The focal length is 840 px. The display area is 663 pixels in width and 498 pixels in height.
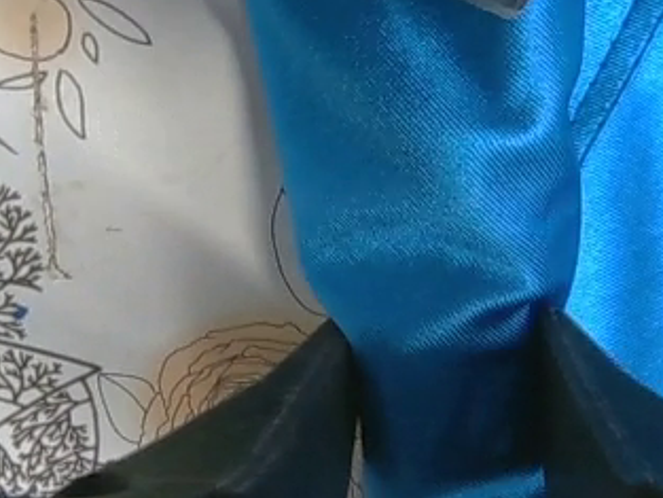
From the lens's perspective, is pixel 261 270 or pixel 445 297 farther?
pixel 261 270

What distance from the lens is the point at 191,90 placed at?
0.134 meters

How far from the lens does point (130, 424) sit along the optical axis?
159 mm

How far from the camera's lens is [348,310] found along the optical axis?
0.433 feet

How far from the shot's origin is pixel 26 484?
16.2 cm

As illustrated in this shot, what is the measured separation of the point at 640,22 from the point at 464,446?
0.078 m

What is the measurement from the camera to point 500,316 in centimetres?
12.9

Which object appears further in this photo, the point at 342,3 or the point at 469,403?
the point at 469,403

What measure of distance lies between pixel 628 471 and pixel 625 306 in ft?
0.293

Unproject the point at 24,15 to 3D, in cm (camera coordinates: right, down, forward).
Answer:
(-4.4, -3.4, 12.7)

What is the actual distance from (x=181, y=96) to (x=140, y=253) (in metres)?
0.028

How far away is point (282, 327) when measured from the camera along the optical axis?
0.504ft

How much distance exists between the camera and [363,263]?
12.8 centimetres

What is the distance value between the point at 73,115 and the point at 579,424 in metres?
0.089

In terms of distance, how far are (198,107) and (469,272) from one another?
50mm

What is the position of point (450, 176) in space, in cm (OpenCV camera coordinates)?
(1.7, -1.0, 11.9)

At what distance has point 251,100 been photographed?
13.6 centimetres

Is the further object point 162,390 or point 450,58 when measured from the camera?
point 162,390

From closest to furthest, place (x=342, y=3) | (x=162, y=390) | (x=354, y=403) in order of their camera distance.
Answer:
(x=342, y=3) < (x=354, y=403) < (x=162, y=390)

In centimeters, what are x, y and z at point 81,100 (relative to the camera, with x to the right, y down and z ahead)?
(-3.8, -2.3, 13.3)

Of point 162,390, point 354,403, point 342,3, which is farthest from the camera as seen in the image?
point 162,390

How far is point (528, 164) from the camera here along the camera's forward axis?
121 millimetres
